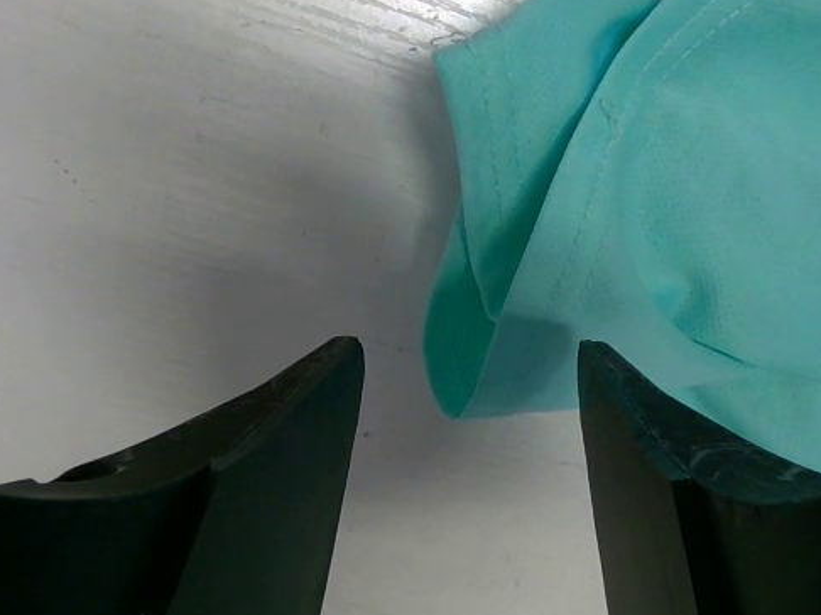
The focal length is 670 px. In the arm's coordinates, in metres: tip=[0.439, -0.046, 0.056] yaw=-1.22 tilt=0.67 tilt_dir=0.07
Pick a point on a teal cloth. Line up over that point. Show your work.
Teal cloth: pixel (761, 178)
Going straight down, the gripper lands at: (449, 319)
Error right in the picture ≈ 0.081 m
Error up in the picture ≈ 0.036 m
Picture right, in the arm's axes = (cos(yaw), sin(yaw)) = (cos(-1.22), sin(-1.22)) = (0.344, -0.939)
Picture up, in the arm's axes = (-sin(yaw), cos(yaw)) = (0.939, 0.344)
Move = error right × picture right + error up × picture up = 0.081 × (0.344, -0.939) + 0.036 × (0.939, 0.344) = (0.062, -0.064) m
New position = tip + move = (0.439, -0.046) + (0.062, -0.064) = (0.501, -0.110) m
Length of the move = √(0.062² + (-0.064)²) = 0.089 m
Lined up before moving (within 0.02 m)? 0.089 ≥ 0.02, so no
